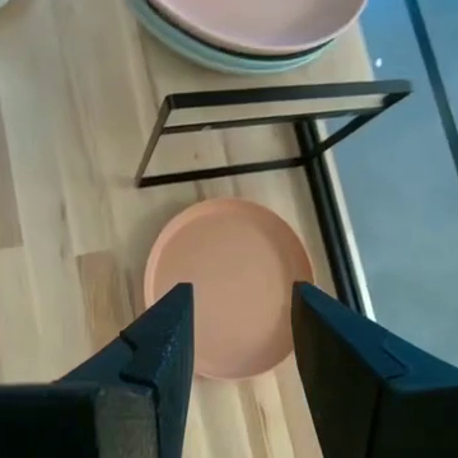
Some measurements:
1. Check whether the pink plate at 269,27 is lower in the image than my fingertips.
no
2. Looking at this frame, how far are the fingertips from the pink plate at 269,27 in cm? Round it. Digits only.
25
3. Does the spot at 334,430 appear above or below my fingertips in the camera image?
below
